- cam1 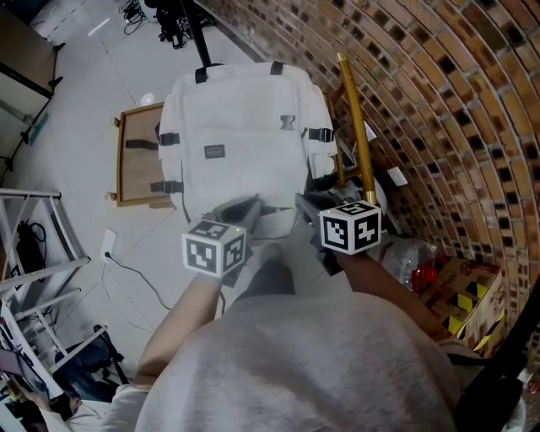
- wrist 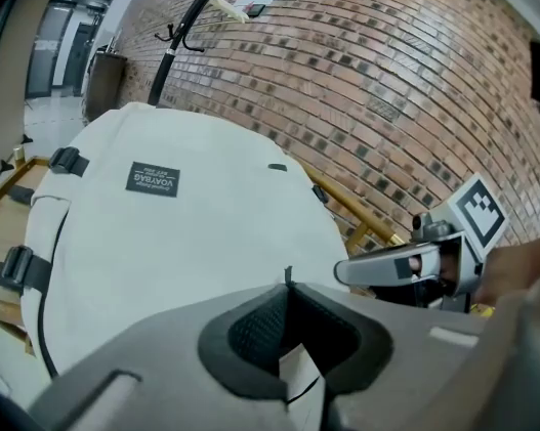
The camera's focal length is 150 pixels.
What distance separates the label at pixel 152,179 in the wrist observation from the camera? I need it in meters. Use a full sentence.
The camera sees the label at pixel 152,179 in the wrist observation at a depth of 0.120 meters.
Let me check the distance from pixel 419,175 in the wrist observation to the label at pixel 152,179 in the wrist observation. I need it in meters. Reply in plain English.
Straight-line distance, pixel 419,175 in the wrist observation to the label at pixel 152,179 in the wrist observation: 0.725 meters.
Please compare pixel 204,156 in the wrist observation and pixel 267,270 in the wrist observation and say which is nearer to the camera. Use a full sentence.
Of pixel 204,156 in the wrist observation and pixel 267,270 in the wrist observation, the lower depth value goes to pixel 267,270 in the wrist observation.
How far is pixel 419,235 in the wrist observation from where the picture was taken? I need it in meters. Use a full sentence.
Pixel 419,235 in the wrist observation lies at roughly 0.134 meters from the camera.
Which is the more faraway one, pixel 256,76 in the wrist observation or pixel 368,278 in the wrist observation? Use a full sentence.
Checking pixel 256,76 in the wrist observation against pixel 368,278 in the wrist observation, the farther from the camera turns out to be pixel 256,76 in the wrist observation.
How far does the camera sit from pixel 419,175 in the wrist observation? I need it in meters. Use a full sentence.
The estimated depth of pixel 419,175 in the wrist observation from the camera is 0.408 meters.
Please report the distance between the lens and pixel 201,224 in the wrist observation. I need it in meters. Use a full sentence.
The range from the camera to pixel 201,224 in the wrist observation is 0.125 meters.
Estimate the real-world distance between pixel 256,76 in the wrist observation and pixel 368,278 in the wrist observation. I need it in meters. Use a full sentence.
Pixel 256,76 in the wrist observation and pixel 368,278 in the wrist observation are 0.859 meters apart.
